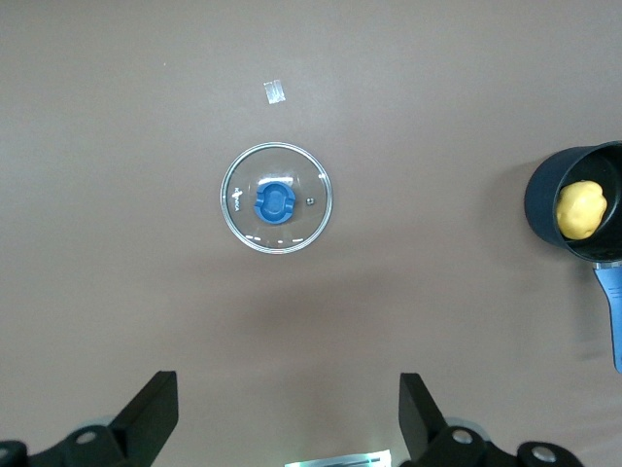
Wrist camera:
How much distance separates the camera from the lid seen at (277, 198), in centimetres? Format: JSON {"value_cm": 52.9}
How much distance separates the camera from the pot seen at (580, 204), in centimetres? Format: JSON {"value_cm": 54.1}
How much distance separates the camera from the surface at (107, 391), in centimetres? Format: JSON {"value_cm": 64.4}
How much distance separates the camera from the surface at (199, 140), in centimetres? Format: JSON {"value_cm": 56.3}
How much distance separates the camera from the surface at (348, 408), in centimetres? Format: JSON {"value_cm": 66.1}
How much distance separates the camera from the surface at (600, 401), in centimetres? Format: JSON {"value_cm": 67.2}
